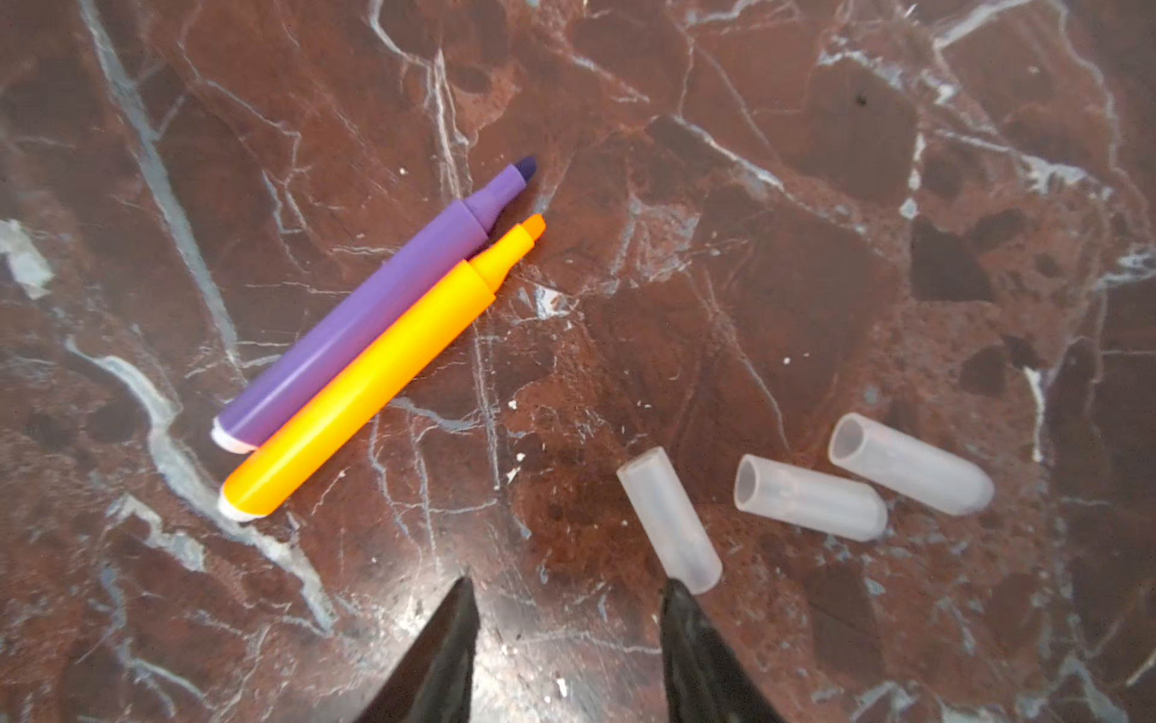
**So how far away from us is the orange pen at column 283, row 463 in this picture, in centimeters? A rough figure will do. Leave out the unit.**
12

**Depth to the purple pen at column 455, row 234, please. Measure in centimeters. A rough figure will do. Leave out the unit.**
12

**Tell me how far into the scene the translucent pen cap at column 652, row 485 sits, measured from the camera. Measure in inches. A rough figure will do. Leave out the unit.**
5

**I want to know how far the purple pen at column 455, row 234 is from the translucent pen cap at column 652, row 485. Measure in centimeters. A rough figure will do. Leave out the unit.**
9

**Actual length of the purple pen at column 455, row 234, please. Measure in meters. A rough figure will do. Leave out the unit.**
0.13

